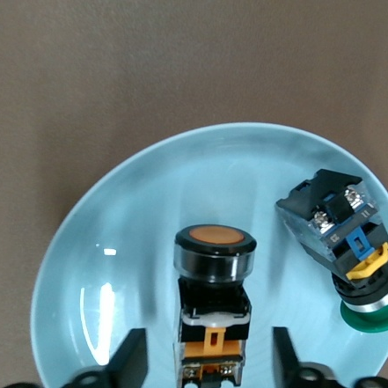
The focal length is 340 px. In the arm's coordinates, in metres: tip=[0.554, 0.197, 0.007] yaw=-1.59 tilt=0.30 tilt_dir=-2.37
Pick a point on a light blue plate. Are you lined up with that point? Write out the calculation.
Light blue plate: pixel (123, 255)
Where the gripper would land: (209, 344)
Offset right in the image ~ -0.036 m
Offset up in the image ~ 0.043 m
Image right, in the arm's axes = (cos(yaw), sin(yaw)) = (cos(-1.59), sin(-1.59)) = (-0.019, -1.000)
Image up, in the arm's axes = (-sin(yaw), cos(yaw)) = (1.000, -0.019)
Move = offset right * image right + offset up * image up = -0.036 * (-0.019, -1.000) + 0.043 * (1.000, -0.019) = (0.044, 0.035) m
Goal = tip + move = (0.554, 0.197) + (0.044, 0.035) = (0.598, 0.232) m
Distance to move = sqrt(0.044**2 + 0.035**2) = 0.056 m
Lined up (within 0.02 m)? 0.056 >= 0.02, so no
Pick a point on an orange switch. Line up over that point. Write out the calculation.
Orange switch: pixel (212, 290)
Where the gripper would land: (209, 344)
Offset right in the image ~ 0.000 m
Offset up in the image ~ 0.037 m
Image right, in the arm's axes = (cos(yaw), sin(yaw)) = (cos(-1.59), sin(-1.59)) = (-0.019, -1.000)
Image up, in the arm's axes = (-sin(yaw), cos(yaw)) = (1.000, -0.019)
Move = offset right * image right + offset up * image up = 0.000 * (-0.019, -1.000) + 0.037 * (1.000, -0.019) = (0.037, -0.001) m
Goal = tip + move = (0.554, 0.197) + (0.037, -0.001) = (0.591, 0.196) m
Distance to move = sqrt(0.037**2 + (-0.001)**2) = 0.037 m
Lined up before the move (within 0.02 m)? 0.037 >= 0.02, so no
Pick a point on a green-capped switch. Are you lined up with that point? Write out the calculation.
Green-capped switch: pixel (351, 250)
Where the gripper would land: (209, 344)
Offset right in the image ~ 0.060 m
Offset up in the image ~ 0.049 m
Image right, in the arm's axes = (cos(yaw), sin(yaw)) = (cos(-1.59), sin(-1.59)) = (-0.019, -1.000)
Image up, in the arm's axes = (-sin(yaw), cos(yaw)) = (1.000, -0.019)
Move = offset right * image right + offset up * image up = 0.060 * (-0.019, -1.000) + 0.049 * (1.000, -0.019) = (0.048, -0.061) m
Goal = tip + move = (0.554, 0.197) + (0.048, -0.061) = (0.602, 0.136) m
Distance to move = sqrt(0.048**2 + (-0.061)**2) = 0.078 m
Lined up (within 0.02 m)? 0.078 >= 0.02, so no
